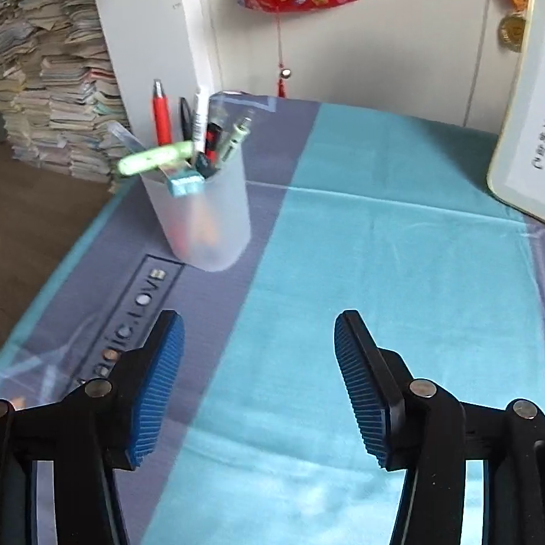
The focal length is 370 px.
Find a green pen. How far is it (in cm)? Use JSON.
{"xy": [139, 163], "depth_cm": 23.7}
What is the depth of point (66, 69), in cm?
93.8
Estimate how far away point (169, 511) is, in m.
0.17
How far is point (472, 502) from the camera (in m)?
0.15
